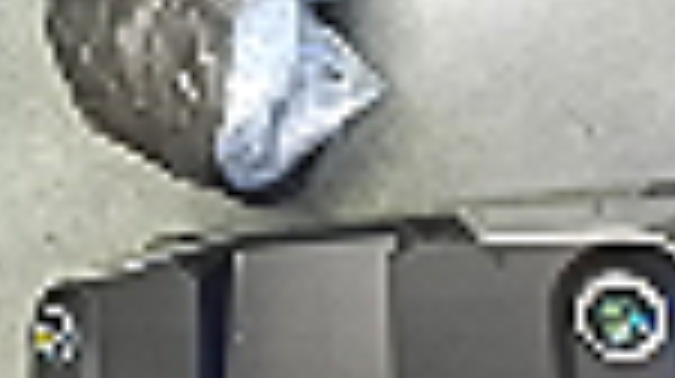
how far away is the floor at (589, 31) from the surface at (634, 265)
(Unit: m) Return JSON.

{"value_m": 0.361}

Of the surface at (301, 166) and the floor at (589, 31), is the latter farther from the camera? Return JSON.

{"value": false}

i need the depth for the surface at (634, 265)
(Unit: m) Return JSON.

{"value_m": 0.518}

Any idea how far the surface at (310, 103) is from the surface at (472, 67) (m)? Return JSON.

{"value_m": 0.180}

Tell me how far into the scene the surface at (139, 22) sits, measured from the camera. (Unit: m) Return JSON.

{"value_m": 0.857}

